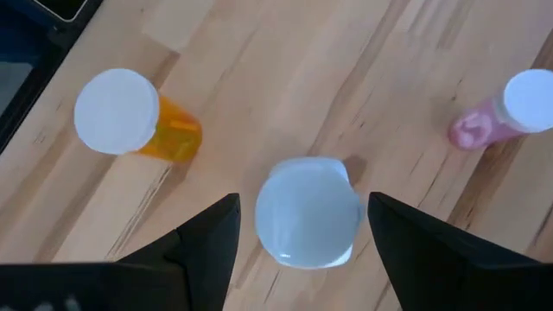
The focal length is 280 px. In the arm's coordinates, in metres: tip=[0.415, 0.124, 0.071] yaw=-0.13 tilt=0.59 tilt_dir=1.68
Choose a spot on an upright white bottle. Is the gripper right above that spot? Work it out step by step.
Upright white bottle: pixel (308, 210)
Spot straight below the gripper: (309, 202)
Error right in the picture ≈ 0.000 m
Error up in the picture ≈ -0.003 m
Picture right, in the arm's axes = (cos(yaw), sin(yaw)) = (cos(-0.13), sin(-0.13)) = (0.992, -0.130)
Picture up, in the arm's axes = (-sin(yaw), cos(yaw)) = (0.130, 0.992)
Move = error right × picture right + error up × picture up = 0.000 × (0.992, -0.130) + (-0.003) × (0.130, 0.992) = (0.000, -0.003) m
New position = tip + move = (0.415, 0.124) + (0.000, -0.003) = (0.415, 0.121) m
Distance to move = √(0.000² + (-0.003)²) = 0.003 m
Lined up (within 0.02 m)? 0.003 < 0.02, so yes
